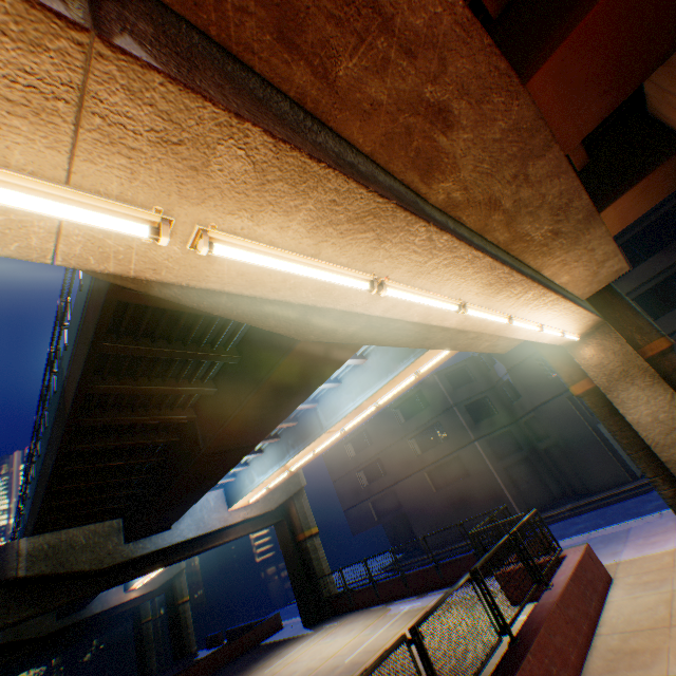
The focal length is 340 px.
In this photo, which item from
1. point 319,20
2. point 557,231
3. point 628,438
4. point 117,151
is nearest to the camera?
point 117,151

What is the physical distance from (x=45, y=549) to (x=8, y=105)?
20284 millimetres

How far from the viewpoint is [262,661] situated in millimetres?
18047

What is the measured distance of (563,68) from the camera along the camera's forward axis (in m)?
4.48

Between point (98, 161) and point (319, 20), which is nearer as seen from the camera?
point (98, 161)

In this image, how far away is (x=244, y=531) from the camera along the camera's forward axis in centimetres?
2155

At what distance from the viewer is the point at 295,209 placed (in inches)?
111

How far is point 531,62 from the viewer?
4.46 m

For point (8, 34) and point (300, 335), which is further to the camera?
point (300, 335)

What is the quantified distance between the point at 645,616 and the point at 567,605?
1.46 metres

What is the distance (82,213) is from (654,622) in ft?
37.0

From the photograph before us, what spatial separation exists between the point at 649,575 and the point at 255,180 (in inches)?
499

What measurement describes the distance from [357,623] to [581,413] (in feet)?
58.3

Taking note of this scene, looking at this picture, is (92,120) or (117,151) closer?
(92,120)

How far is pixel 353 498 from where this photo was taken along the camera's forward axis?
34.1 meters

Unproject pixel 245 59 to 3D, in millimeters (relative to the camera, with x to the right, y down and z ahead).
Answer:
(-797, -2400, 2914)

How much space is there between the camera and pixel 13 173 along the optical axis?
6.10 ft

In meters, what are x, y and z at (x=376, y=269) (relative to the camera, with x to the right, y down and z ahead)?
(0.45, -0.80, 3.98)

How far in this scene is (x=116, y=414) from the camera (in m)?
10.0

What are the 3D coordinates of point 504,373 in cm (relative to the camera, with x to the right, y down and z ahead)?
(1231, 262, 2502)

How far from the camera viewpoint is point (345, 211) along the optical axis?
3064 mm

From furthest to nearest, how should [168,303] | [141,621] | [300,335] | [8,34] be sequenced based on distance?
1. [141,621]
2. [168,303]
3. [300,335]
4. [8,34]

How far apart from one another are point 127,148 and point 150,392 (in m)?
8.78
